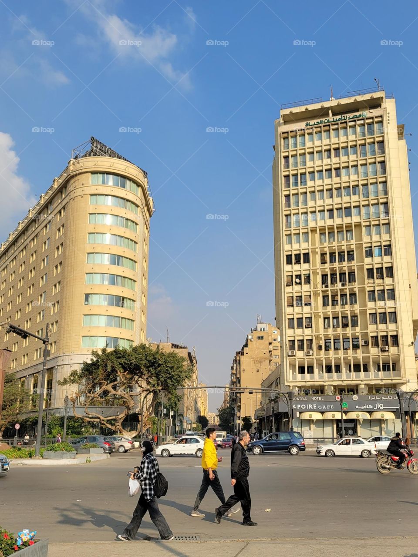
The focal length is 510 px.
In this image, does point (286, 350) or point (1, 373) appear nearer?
point (1, 373)

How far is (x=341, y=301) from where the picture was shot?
60.1 meters

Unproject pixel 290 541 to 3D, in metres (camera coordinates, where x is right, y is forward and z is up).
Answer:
(1.20, 7.48, -3.87)

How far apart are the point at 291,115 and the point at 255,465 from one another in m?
53.3

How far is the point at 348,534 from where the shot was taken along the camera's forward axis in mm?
8008

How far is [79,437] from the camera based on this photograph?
134ft

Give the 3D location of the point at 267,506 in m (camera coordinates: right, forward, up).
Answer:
(1.27, 11.11, -4.99)

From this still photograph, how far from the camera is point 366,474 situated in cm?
1922

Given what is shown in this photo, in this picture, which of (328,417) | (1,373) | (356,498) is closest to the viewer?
(356,498)

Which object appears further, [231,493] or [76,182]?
[76,182]

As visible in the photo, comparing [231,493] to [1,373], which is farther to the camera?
[1,373]

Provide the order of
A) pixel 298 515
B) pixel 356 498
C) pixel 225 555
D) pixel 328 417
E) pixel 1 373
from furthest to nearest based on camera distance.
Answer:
pixel 328 417 > pixel 1 373 > pixel 356 498 > pixel 298 515 > pixel 225 555

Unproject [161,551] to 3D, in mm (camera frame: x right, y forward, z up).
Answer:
(-652, 6953, -3744)

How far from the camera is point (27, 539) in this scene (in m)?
5.08

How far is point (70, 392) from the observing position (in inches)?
2238

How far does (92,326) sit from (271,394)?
30.5m

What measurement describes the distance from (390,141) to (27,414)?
57.6 m

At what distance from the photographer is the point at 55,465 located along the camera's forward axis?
85.1 feet

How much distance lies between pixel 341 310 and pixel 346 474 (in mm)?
41493

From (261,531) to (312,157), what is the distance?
60561mm

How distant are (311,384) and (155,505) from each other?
5354 centimetres

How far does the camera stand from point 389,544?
23.7ft

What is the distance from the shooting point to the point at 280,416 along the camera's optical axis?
67.5 metres
